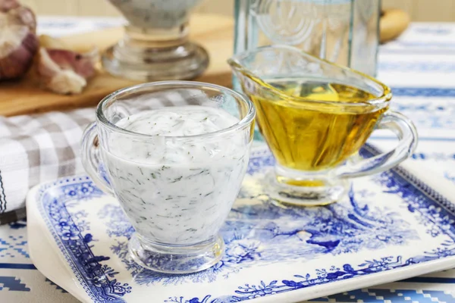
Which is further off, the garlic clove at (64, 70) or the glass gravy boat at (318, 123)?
The garlic clove
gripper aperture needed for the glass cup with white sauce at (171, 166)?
~7.1 cm
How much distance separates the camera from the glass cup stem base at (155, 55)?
~69.7 cm
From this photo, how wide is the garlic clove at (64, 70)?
~2.7 cm
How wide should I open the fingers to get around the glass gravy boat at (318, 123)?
~7.3 cm
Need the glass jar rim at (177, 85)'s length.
~7.1 cm
